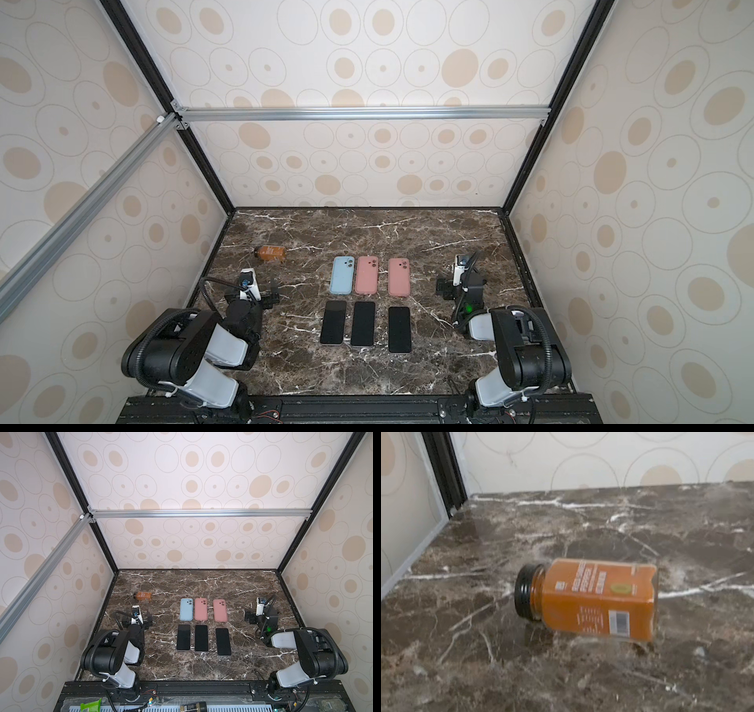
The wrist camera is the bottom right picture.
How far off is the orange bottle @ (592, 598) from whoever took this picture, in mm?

~243 mm

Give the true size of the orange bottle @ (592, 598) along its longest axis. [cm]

~10.6 cm

